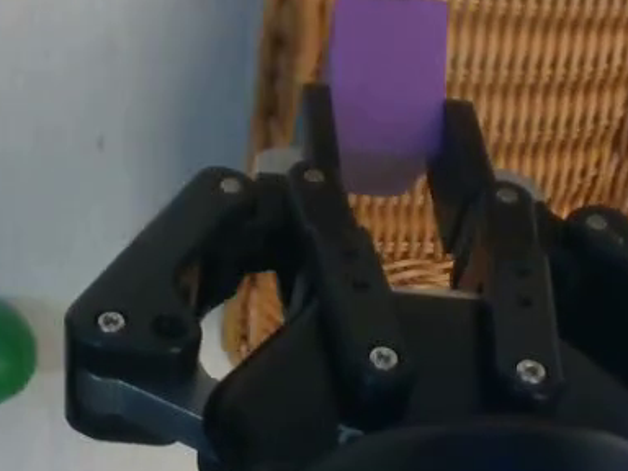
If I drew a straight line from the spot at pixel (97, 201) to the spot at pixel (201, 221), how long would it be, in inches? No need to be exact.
approximately 9 in
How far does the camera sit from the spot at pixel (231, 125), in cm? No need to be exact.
approximately 40 cm
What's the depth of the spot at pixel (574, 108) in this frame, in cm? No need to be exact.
approximately 40 cm
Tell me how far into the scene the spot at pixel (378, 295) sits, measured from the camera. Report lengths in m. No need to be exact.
approximately 0.15 m
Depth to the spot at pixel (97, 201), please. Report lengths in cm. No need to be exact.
approximately 41 cm
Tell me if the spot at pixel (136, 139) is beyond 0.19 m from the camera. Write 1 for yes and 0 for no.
1
